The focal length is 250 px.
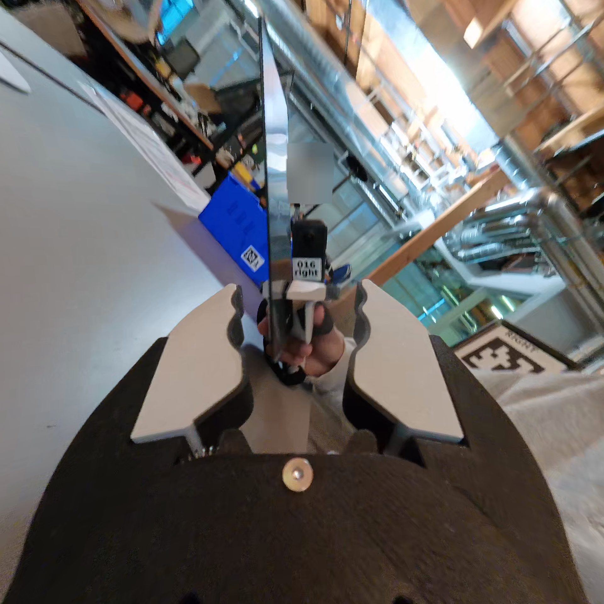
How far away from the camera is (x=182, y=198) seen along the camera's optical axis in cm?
49.8

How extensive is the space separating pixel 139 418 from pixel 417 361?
0.261ft

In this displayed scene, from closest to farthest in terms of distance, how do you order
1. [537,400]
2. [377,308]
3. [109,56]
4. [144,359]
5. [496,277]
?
[144,359], [377,308], [537,400], [109,56], [496,277]

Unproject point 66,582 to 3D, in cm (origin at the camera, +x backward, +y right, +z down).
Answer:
(-3.8, -3.5, 4.2)

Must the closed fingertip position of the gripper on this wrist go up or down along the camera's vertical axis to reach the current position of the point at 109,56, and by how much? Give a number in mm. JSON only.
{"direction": "up", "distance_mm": 1747}

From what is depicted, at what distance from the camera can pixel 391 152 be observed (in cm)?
422.9

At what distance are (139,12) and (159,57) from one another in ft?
13.214

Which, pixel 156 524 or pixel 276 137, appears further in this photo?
pixel 276 137

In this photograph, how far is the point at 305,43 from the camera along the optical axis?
4124mm

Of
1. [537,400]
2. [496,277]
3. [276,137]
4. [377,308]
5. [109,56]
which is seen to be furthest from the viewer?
[496,277]

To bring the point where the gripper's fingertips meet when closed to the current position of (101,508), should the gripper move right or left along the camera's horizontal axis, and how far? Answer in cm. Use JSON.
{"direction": "left", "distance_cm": 3.7}

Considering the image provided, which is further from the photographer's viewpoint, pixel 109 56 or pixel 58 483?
pixel 109 56

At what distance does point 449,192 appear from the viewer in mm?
3865

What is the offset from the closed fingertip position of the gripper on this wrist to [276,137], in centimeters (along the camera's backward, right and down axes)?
(-1.5, -1.5, -9.4)

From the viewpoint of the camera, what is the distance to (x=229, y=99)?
1006 millimetres

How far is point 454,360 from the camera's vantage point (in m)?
0.080

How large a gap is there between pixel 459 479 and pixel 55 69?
0.689 m

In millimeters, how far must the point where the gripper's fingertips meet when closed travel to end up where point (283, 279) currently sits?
55

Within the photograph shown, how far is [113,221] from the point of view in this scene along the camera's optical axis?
0.250m

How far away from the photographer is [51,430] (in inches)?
4.24

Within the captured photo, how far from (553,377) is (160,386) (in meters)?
0.434

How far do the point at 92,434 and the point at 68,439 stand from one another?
7.6 centimetres

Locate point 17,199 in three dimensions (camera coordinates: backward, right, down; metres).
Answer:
(-0.174, -0.195, -0.070)

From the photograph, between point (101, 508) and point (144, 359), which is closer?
point (101, 508)

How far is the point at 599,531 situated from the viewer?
178 mm

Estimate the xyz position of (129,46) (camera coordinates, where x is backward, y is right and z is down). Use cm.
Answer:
(-244.4, -166.4, -246.5)

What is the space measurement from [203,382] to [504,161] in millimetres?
3171
